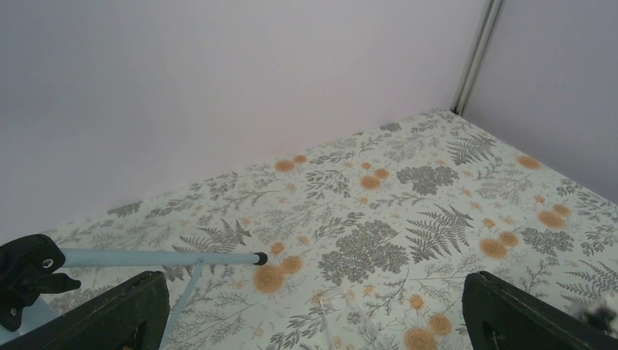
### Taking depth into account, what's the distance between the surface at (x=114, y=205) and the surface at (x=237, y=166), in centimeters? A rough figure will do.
Roughly 23 centimeters.

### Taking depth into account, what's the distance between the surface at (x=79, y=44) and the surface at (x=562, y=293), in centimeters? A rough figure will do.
Roughly 75 centimeters.

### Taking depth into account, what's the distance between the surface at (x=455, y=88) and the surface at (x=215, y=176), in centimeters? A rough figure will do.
Roughly 67 centimeters.

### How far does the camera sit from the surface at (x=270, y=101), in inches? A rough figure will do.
Roughly 24 inches.

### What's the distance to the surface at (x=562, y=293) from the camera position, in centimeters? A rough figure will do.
Roughly 45 centimeters.

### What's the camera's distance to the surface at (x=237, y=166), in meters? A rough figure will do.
Roughly 0.65 meters.

